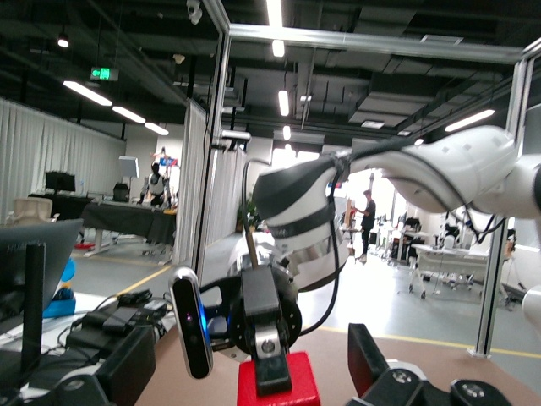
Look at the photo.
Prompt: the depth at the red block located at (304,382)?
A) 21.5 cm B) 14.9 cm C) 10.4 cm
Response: A) 21.5 cm

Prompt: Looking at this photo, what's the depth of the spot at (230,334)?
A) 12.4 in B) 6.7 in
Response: A) 12.4 in

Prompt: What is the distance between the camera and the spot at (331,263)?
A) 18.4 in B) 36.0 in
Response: A) 18.4 in

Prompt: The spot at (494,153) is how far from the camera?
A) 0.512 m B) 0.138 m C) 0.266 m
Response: A) 0.512 m

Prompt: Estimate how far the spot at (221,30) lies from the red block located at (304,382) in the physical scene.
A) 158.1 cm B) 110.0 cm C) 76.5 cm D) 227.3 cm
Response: A) 158.1 cm

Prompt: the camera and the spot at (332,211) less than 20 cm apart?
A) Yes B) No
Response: B) No

